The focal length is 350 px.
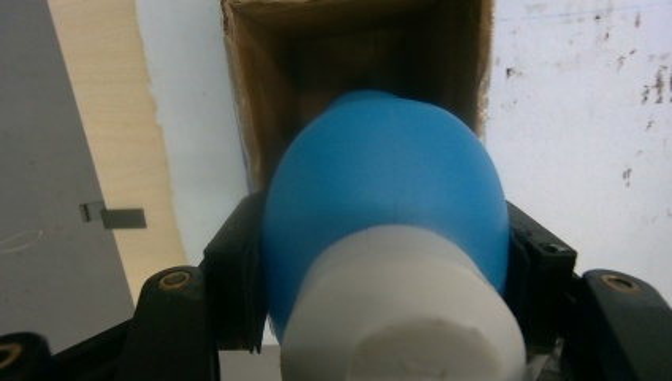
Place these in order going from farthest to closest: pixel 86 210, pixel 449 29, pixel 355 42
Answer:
pixel 86 210, pixel 355 42, pixel 449 29

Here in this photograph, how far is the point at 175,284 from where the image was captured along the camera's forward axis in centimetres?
7.1

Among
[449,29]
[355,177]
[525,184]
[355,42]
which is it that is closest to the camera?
[355,177]

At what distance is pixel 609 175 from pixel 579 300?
305mm

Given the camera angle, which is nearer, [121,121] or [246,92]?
[246,92]

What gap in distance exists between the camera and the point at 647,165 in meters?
0.303

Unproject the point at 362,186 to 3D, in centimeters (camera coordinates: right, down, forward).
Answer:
(0.6, -0.1, 7.6)

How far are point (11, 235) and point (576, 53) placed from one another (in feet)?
4.870

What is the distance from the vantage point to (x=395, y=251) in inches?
2.42

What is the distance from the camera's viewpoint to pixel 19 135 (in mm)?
996

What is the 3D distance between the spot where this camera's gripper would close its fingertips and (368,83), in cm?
20.0

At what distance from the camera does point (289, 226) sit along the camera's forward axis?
0.081 m

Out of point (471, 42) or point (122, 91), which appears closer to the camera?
point (471, 42)

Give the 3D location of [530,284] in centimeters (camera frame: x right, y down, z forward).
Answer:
(4.4, 2.1, 7.8)

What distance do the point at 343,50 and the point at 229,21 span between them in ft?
0.548

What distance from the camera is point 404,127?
0.082 metres

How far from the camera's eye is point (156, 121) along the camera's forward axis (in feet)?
1.040

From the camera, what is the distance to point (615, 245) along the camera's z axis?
324 mm

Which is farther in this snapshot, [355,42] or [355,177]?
[355,42]

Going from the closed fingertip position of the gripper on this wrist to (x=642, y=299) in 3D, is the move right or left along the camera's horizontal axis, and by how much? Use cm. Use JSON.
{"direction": "right", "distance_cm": 5.0}

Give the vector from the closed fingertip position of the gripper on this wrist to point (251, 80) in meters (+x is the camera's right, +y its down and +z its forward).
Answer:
(-0.046, -0.055, 0.034)

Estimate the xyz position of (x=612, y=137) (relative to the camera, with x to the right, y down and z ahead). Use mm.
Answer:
(240, -46, 296)

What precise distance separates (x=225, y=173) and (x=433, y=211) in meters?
0.279

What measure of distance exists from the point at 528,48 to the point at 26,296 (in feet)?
5.071

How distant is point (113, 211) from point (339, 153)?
0.351m

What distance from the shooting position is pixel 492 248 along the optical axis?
82 mm

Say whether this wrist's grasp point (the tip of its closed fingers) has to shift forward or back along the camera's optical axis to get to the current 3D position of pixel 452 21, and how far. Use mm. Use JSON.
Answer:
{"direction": "forward", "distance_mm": 46}
